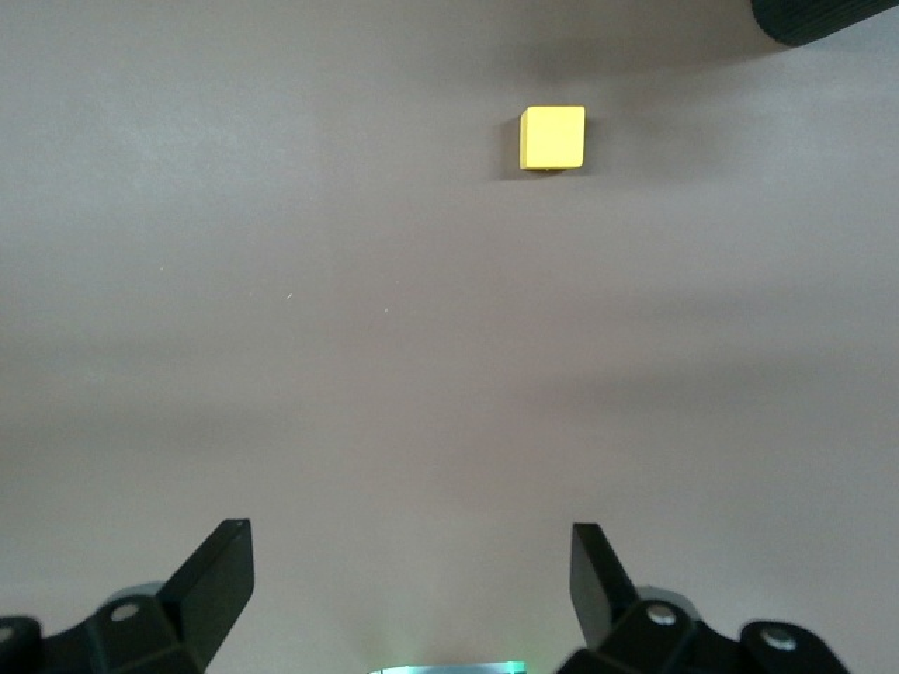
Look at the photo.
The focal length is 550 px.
For the TCP to aim directly at the yellow block, the required in-plane correction is 9.9 centimetres right and 20.6 centimetres up.
From where the picture was taken, the yellow block is about 46.7 centimetres away.
